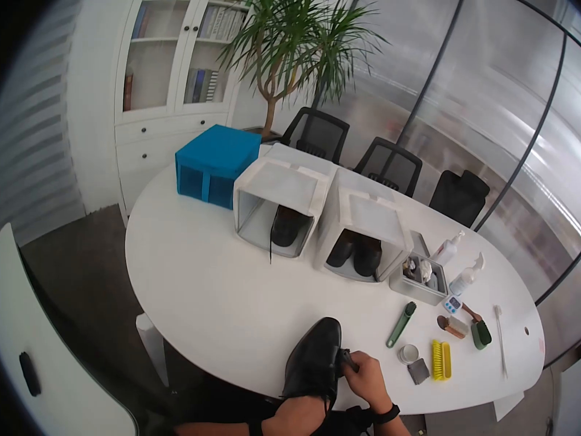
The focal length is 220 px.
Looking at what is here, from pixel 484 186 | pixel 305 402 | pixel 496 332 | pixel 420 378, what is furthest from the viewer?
pixel 484 186

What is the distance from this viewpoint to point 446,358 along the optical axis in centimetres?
43.3

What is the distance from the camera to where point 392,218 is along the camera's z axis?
0.590m

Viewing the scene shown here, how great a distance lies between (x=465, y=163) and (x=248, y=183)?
6.971ft

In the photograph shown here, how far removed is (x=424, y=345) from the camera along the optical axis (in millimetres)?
473

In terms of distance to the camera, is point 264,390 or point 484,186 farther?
point 484,186

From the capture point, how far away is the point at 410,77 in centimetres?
169.7

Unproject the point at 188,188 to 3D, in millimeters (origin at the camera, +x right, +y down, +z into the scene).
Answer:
(-344, -99, 690)

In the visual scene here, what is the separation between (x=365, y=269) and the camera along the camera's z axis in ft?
2.177

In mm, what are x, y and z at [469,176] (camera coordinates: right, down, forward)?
(1162, -289, 1093)

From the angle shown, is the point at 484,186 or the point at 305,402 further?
the point at 484,186

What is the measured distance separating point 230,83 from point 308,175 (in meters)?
1.055

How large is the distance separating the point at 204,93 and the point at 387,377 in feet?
5.526

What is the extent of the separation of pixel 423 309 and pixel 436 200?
3.108 feet

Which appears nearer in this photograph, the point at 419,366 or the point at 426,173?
the point at 419,366

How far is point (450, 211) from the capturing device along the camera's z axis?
1.216 metres

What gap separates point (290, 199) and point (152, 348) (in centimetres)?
56.1

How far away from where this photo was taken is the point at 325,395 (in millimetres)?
289

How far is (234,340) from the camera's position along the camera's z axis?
410 millimetres

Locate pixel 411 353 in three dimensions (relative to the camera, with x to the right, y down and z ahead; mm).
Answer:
(311, 361, 443)

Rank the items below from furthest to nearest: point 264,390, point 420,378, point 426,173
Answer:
point 426,173 → point 420,378 → point 264,390

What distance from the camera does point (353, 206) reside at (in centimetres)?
57.5

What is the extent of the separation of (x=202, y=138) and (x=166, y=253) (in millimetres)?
451
